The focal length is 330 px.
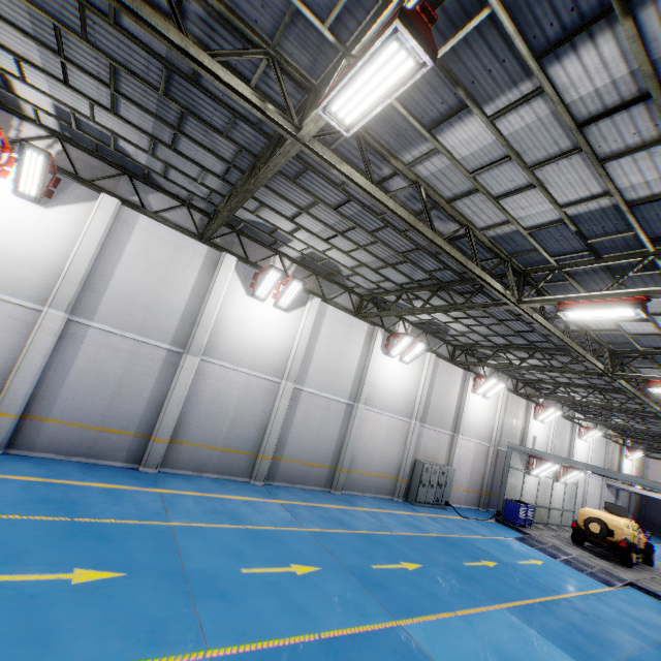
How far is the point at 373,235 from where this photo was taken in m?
10.4

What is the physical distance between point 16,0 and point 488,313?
1549 centimetres

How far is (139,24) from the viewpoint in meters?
4.52

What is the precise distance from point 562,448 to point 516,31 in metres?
32.0

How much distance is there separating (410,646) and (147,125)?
1294cm

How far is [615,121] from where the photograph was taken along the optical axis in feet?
16.8

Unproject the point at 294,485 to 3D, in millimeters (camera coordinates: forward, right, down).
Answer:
(14047, -1514, 6606)

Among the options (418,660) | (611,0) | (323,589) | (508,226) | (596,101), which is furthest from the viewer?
(508,226)

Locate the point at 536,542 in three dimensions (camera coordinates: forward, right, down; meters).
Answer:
(16.50, 10.29, 10.60)

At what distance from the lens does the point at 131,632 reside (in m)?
4.71

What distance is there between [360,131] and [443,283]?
23.3 feet

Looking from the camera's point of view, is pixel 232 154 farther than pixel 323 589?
Yes

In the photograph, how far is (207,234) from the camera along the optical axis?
11.2m

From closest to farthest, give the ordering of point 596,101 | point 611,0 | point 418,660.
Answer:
1. point 611,0
2. point 596,101
3. point 418,660

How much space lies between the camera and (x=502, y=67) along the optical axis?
4.84 metres

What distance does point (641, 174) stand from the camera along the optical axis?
229 inches

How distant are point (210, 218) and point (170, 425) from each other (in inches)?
295

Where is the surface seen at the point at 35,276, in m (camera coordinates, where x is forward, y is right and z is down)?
(9.58, -8.55, -1.57)

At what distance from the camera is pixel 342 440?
1542 cm

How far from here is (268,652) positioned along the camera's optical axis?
5082mm

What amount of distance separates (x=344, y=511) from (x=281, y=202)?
1145cm

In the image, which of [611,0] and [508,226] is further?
[508,226]

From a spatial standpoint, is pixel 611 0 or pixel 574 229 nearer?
pixel 611 0
